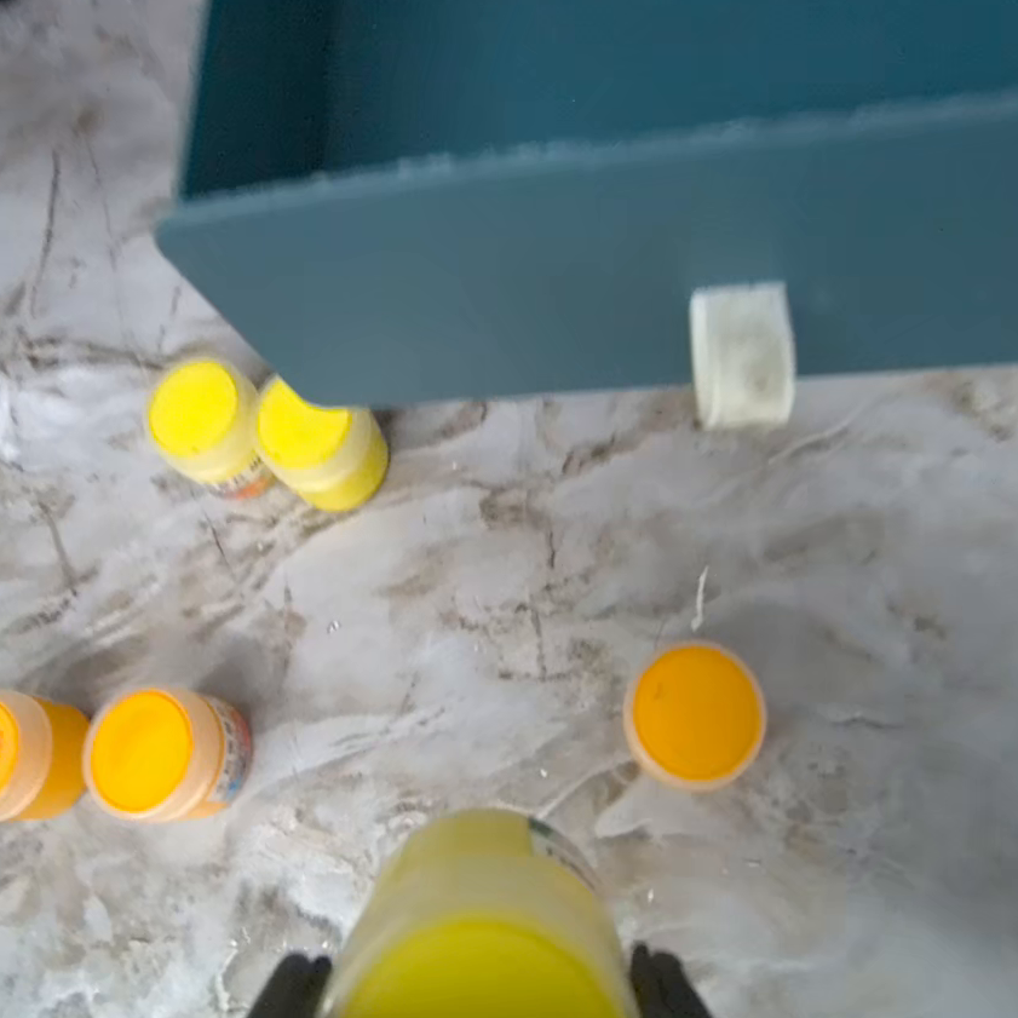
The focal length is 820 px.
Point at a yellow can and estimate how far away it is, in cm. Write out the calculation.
Position in the image: (323, 449)
Edge pixels: (255, 427), (385, 474)
Apparent size = √((385 - 255)² + (474 - 427)²) = 138 px
True size ≈ 4.0 cm
Depth = focal length · true size / apparent size = 820 · 4.0 / 138 = 23.8 cm
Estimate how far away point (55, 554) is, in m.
0.277
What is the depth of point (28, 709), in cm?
23.3
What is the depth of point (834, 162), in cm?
11.2
